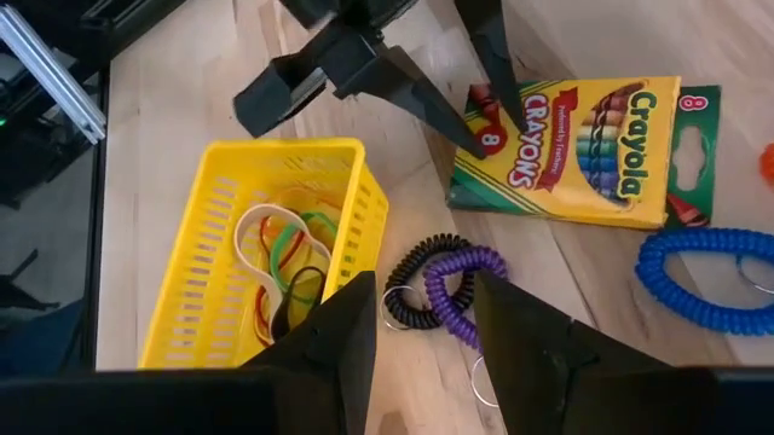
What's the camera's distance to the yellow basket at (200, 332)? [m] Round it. ~0.23 meters
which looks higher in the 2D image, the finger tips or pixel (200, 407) The finger tips
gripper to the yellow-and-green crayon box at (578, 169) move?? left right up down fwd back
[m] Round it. Right: 0.08 meters; up: 0.01 meters; forward: 0.08 meters
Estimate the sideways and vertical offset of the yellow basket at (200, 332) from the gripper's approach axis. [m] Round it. Left: 0.13 meters; down: 0.09 meters
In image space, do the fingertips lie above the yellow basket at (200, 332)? Yes
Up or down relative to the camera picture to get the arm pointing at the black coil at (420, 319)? Down
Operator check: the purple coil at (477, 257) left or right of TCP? Right
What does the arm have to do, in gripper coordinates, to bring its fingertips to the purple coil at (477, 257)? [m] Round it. Right: 0.03 meters; down: 0.03 meters; forward: 0.08 meters
